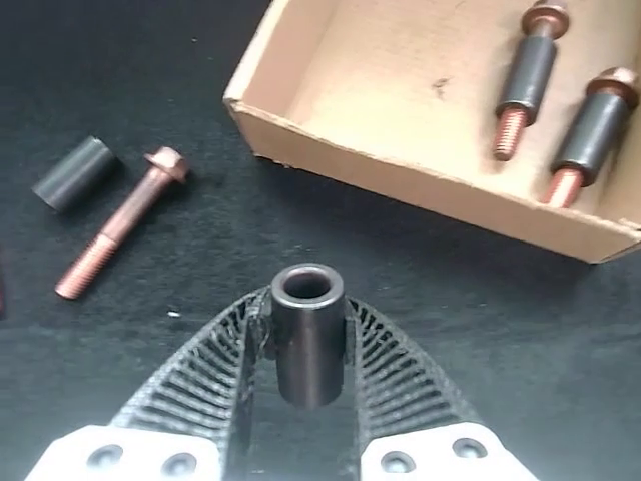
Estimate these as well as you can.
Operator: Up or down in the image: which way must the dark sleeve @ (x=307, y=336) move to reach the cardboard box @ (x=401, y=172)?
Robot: Up.
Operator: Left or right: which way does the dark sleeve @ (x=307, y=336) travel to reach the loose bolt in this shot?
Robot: Left.
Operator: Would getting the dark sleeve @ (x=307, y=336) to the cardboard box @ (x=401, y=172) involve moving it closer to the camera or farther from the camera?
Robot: Farther.
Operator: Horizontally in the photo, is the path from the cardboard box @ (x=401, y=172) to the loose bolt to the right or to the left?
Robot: Left.
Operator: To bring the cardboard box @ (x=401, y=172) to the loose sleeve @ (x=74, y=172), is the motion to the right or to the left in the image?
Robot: Left.
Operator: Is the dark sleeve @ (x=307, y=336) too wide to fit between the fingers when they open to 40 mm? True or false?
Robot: False.
